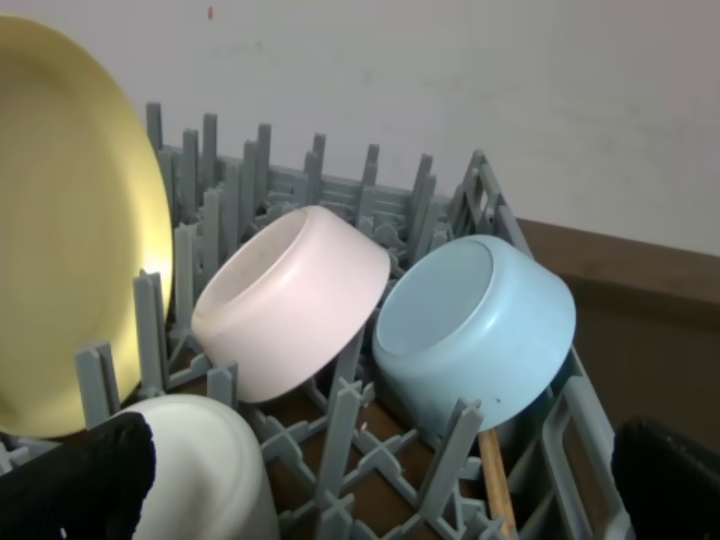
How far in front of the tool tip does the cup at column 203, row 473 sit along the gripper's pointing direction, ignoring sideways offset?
Roughly 31 mm ahead of the tips.
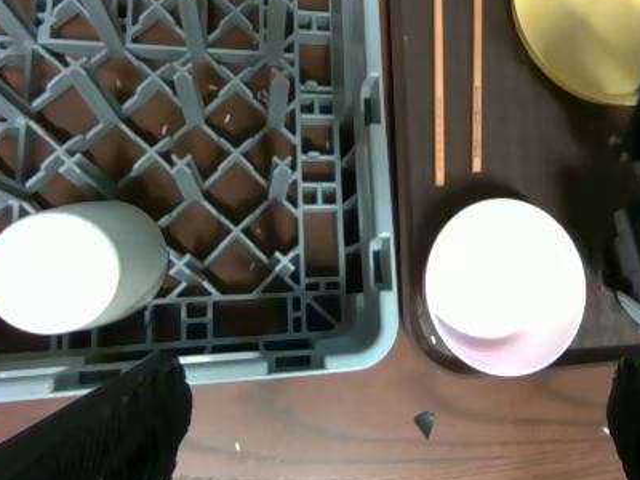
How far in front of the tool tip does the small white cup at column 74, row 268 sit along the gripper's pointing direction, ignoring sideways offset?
Roughly 128 mm ahead of the tips.
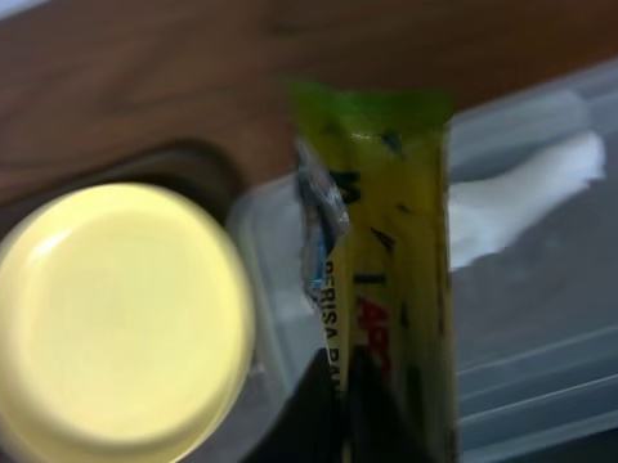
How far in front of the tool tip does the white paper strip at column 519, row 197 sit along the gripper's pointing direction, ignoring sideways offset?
Roughly 167 mm ahead of the tips.
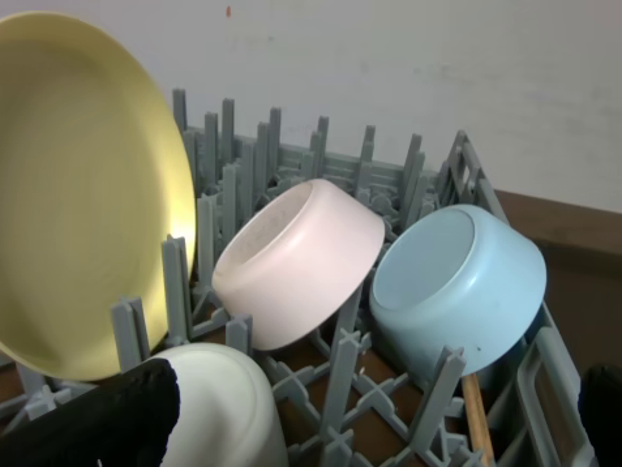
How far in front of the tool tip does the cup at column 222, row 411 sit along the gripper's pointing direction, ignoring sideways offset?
Roughly 31 mm ahead of the tips.
